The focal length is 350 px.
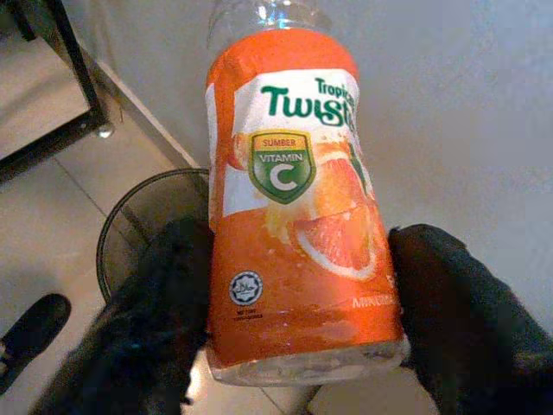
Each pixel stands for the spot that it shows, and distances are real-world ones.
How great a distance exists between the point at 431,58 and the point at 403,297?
7.19 inches

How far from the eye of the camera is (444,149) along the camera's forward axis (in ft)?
0.835

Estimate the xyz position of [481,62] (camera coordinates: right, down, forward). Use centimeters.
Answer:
(11.5, -8.1, 19.8)

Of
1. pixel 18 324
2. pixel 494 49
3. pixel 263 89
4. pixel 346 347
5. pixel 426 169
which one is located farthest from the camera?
pixel 18 324

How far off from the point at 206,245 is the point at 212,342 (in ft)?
0.080

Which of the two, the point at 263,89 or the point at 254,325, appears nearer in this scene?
the point at 254,325

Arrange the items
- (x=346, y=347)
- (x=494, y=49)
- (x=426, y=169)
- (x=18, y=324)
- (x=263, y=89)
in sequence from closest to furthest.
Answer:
(x=346, y=347) → (x=263, y=89) → (x=494, y=49) → (x=426, y=169) → (x=18, y=324)

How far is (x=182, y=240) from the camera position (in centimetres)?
8.7

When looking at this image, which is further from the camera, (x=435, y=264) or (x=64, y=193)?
(x=64, y=193)

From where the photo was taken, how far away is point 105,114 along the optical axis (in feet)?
2.495

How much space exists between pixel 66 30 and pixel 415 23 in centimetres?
59.3

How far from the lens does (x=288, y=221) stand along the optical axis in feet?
0.268

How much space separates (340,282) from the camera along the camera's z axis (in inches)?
3.06

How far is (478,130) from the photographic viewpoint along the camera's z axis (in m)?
0.226

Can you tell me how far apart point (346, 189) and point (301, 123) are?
2.1 cm

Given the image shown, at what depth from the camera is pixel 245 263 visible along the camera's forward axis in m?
0.082

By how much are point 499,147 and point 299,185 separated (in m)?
0.198

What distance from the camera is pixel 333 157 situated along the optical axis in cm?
9.0

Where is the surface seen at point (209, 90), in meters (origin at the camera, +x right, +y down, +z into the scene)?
(-0.023, -0.038, 0.116)

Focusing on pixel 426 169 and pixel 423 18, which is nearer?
pixel 423 18

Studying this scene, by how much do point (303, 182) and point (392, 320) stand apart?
38 mm

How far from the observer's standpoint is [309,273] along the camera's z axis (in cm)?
7.8

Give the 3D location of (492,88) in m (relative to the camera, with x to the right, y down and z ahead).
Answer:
(0.125, -0.068, 0.203)
